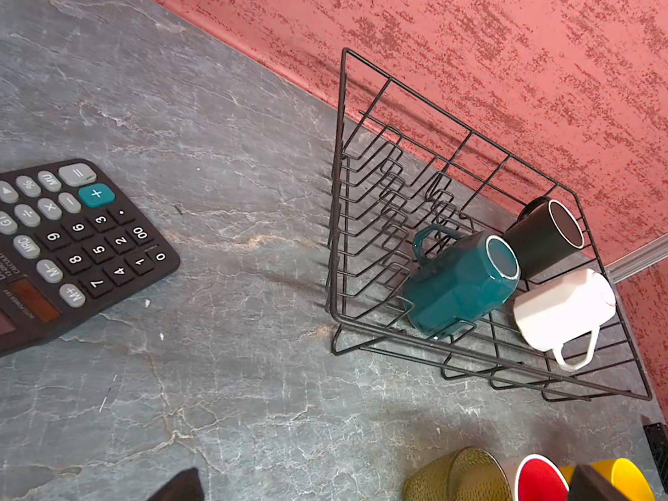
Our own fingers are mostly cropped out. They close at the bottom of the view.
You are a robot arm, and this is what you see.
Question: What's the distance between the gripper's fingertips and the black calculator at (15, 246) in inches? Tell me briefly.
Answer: The black calculator at (15, 246) is 11.9 inches away.

